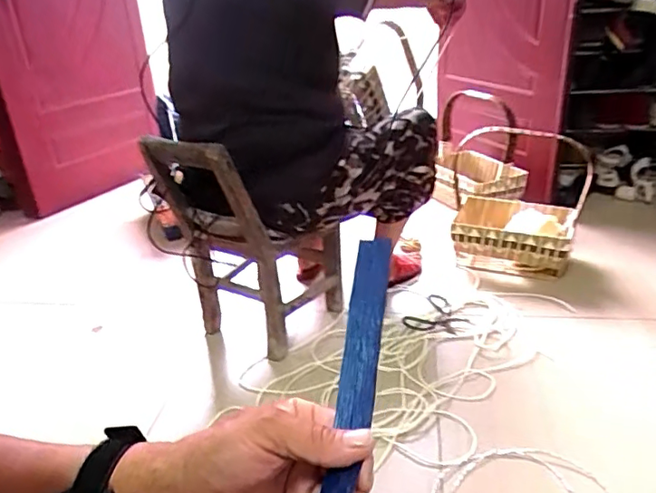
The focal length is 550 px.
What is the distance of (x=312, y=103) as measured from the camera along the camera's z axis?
1.25 metres

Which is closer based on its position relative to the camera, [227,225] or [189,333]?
[227,225]

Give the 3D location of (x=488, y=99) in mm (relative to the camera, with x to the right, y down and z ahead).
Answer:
(563, -516, 1931)

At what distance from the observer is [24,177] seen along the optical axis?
7.574 ft

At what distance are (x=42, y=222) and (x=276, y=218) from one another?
1.55 meters

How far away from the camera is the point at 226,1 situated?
1213 millimetres

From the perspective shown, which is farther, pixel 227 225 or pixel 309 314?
pixel 309 314

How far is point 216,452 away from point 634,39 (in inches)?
93.15

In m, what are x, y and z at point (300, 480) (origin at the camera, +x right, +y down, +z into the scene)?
(-0.017, 0.141, 0.331)

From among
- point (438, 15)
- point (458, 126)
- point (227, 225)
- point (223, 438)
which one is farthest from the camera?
point (458, 126)

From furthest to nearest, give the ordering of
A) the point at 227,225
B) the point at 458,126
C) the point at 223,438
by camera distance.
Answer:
1. the point at 458,126
2. the point at 227,225
3. the point at 223,438

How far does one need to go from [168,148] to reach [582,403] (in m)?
1.08

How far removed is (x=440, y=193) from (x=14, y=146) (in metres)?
1.73

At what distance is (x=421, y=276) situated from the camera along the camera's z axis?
167.5cm

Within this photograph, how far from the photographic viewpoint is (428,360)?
1327 mm

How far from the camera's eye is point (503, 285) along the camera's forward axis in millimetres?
1570

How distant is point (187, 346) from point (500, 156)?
1442 mm

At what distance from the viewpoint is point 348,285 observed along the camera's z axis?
150.8 centimetres

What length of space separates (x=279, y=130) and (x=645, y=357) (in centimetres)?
100.6

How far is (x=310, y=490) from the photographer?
1.092 ft

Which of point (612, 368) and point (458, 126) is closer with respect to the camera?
point (612, 368)

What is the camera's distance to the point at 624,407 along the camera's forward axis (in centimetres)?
123.4

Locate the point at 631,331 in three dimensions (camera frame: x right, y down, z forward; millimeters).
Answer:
(766, 214, 1394)
